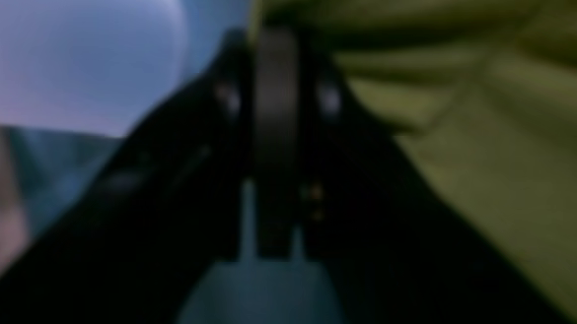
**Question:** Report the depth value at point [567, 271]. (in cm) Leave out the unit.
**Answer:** 14.5

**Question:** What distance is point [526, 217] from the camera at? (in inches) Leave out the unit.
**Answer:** 5.9

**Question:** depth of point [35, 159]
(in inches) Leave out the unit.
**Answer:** 11.4

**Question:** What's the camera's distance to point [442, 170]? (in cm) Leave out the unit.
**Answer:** 16.1

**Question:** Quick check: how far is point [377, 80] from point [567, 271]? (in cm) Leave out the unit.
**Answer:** 7.3

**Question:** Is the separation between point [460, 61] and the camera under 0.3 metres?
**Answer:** yes

